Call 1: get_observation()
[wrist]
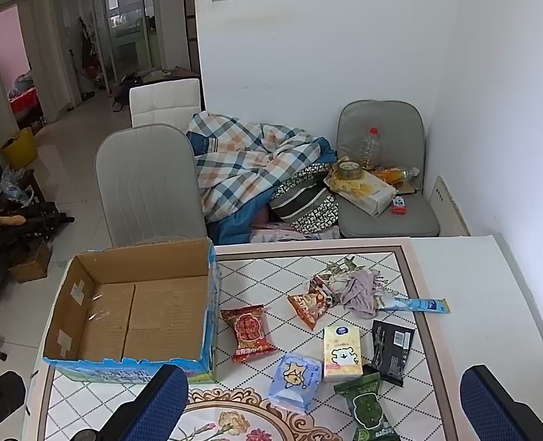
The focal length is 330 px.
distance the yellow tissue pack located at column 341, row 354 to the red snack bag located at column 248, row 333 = 167 mm
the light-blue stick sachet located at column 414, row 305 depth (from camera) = 570 mm
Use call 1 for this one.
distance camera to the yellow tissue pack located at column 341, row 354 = 488 mm
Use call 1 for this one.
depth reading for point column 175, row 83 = 1386 mm
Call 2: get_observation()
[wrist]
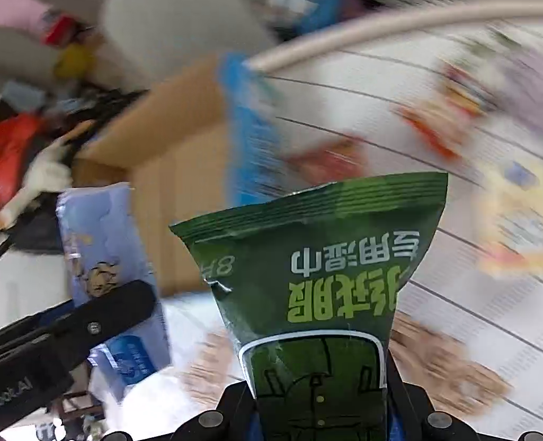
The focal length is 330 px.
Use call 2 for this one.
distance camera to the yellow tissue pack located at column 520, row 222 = 191 mm
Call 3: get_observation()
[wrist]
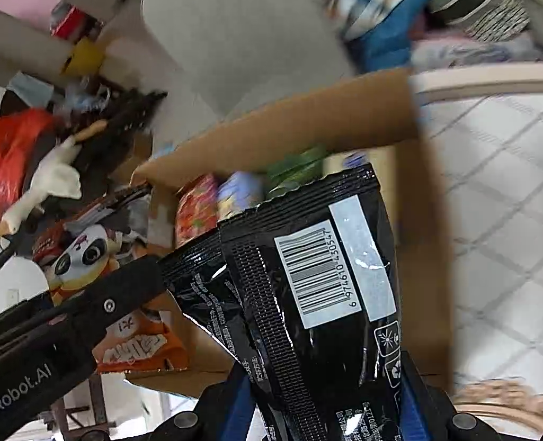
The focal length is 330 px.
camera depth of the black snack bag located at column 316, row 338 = 91 mm
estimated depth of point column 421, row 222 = 281 mm
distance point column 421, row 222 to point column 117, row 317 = 261 mm
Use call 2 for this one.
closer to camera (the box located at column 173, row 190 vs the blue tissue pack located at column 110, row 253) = the blue tissue pack
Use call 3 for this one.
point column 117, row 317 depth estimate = 124 mm
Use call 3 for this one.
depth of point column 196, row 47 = 696 mm
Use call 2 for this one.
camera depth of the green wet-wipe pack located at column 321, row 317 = 87 mm
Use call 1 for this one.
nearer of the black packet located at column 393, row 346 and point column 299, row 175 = the black packet located at column 393, row 346
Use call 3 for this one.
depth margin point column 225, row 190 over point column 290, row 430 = 289 mm
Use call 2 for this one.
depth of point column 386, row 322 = 83 mm
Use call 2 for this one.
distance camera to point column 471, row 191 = 251 mm
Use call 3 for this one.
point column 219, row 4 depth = 595 mm
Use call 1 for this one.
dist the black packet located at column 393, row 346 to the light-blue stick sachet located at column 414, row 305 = 102 mm
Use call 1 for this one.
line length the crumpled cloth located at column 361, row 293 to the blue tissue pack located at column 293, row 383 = 217 mm
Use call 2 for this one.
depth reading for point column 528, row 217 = 187 mm
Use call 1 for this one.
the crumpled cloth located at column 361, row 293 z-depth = 590 mm
